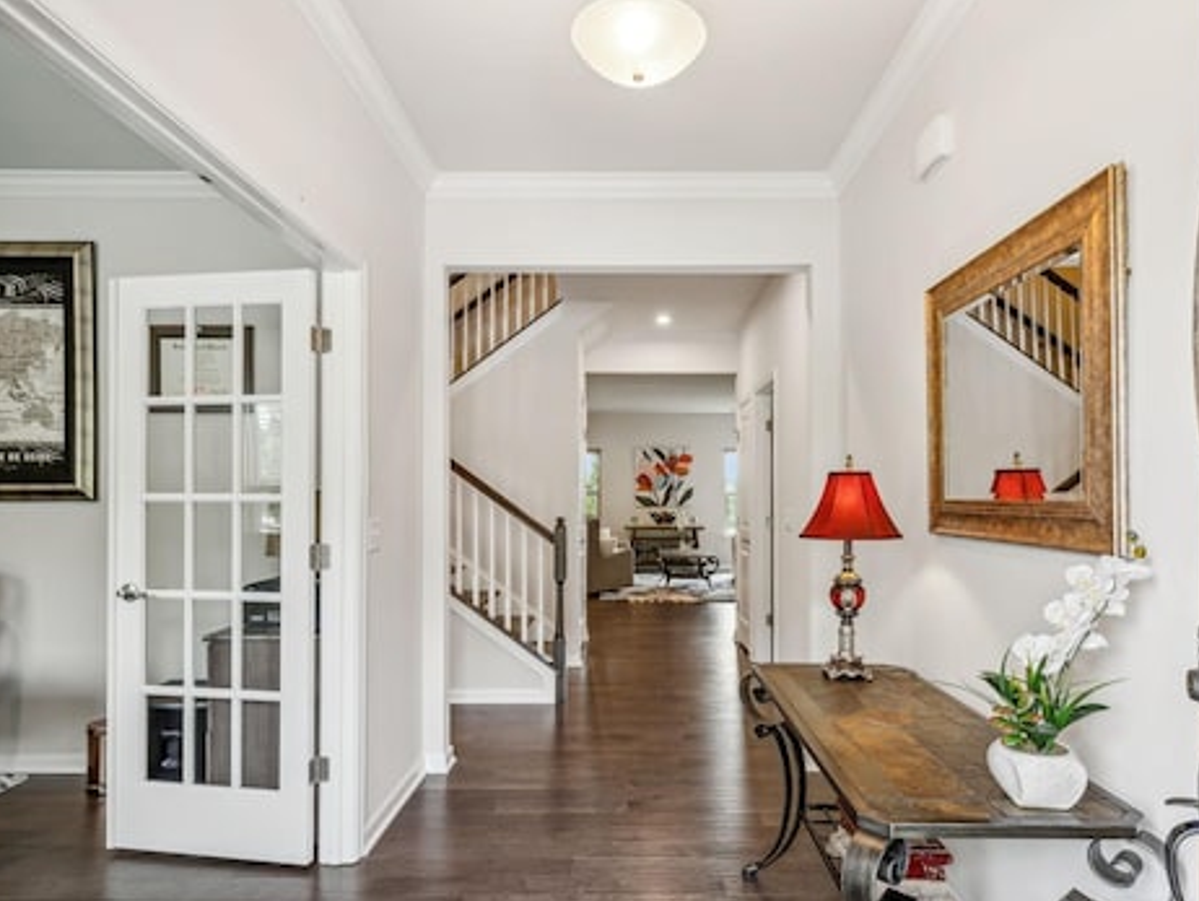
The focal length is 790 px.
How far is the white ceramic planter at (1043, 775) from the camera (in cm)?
146.4
